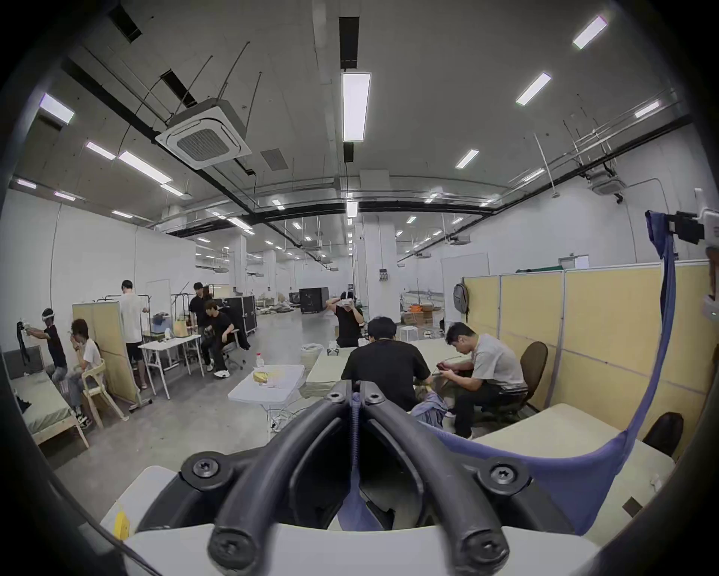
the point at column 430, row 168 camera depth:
6.18 m
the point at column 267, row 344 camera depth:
5.13 m
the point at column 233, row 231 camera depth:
6.30 m
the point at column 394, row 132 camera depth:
4.48 m
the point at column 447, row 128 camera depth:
4.13 m
